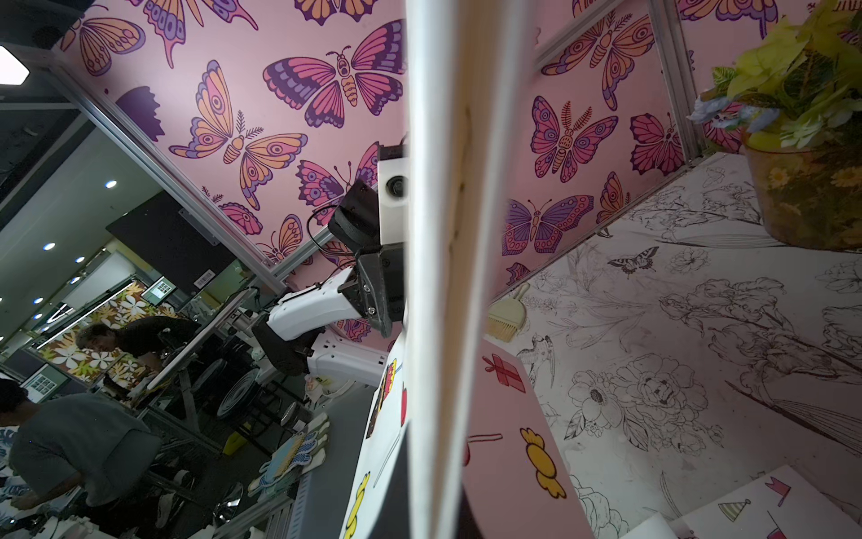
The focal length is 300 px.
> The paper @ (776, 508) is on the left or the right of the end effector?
right
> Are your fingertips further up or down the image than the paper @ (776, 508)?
up
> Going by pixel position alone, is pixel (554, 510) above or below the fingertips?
below
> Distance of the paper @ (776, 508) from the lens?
30.5 centimeters
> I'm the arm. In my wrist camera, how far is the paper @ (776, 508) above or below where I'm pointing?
down 25.2 centimeters
